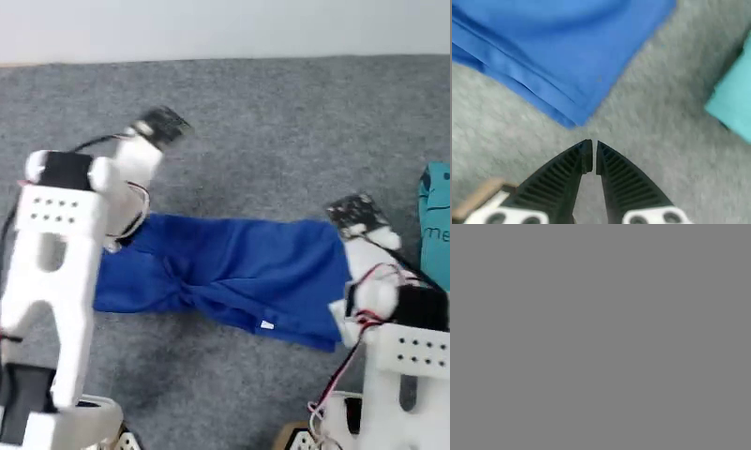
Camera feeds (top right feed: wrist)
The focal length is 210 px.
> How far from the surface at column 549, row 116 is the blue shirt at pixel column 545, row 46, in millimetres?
61 millimetres
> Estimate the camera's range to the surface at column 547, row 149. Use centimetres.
20.1 centimetres
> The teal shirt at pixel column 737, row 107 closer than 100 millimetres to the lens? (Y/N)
N
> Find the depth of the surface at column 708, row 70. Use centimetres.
20.1 centimetres
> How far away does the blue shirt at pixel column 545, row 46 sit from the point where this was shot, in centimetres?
18.1 centimetres
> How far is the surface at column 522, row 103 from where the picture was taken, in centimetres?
19.0 centimetres
